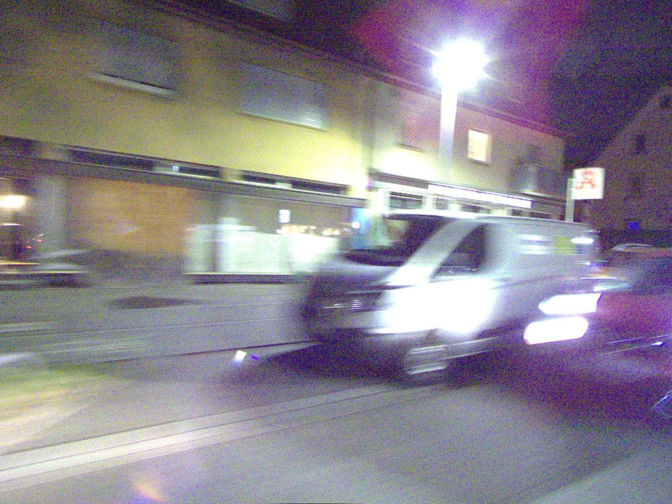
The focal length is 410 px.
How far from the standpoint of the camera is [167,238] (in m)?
10.4

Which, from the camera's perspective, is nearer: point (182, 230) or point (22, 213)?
point (182, 230)

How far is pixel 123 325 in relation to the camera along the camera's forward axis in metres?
6.10

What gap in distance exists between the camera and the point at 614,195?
1263 inches

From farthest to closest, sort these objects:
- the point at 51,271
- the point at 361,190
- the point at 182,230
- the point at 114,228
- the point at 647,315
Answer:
the point at 361,190, the point at 182,230, the point at 114,228, the point at 51,271, the point at 647,315

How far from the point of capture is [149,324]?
626 cm

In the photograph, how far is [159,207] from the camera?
10303 millimetres

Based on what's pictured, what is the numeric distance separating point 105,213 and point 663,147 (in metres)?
35.0

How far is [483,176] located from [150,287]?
14.3 metres

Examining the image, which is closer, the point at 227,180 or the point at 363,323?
the point at 363,323

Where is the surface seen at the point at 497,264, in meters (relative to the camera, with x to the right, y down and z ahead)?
(1.99, 0.15, 5.21)

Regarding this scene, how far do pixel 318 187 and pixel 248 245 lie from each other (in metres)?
4.27

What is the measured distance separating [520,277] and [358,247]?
210cm

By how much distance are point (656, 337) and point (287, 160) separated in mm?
10646

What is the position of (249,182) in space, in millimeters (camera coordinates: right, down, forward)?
(-2552, -1972, 12106)

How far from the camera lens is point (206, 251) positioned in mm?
11971

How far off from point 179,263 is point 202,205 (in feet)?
6.48

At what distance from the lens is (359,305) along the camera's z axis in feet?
14.9

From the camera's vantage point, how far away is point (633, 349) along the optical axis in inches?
158

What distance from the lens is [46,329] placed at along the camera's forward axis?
5653 millimetres

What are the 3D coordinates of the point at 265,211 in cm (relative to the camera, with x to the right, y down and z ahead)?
(-222, -124, 1294)

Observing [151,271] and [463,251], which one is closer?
[463,251]

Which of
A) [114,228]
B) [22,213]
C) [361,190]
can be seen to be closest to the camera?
[114,228]
